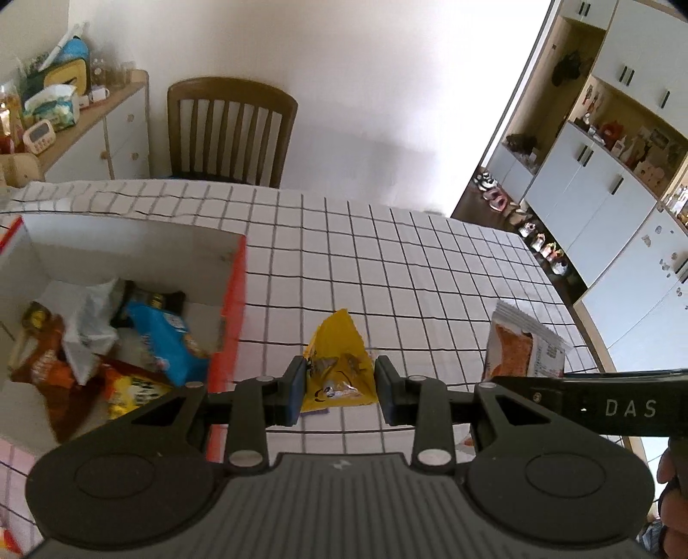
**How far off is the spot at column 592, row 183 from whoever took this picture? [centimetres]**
154.5

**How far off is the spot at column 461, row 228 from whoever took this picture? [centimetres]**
54.6

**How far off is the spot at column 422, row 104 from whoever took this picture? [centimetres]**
94.1

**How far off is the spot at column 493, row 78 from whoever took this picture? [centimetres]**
85.9

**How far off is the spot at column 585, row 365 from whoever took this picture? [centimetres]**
40.0

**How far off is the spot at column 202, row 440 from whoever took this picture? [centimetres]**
7.3

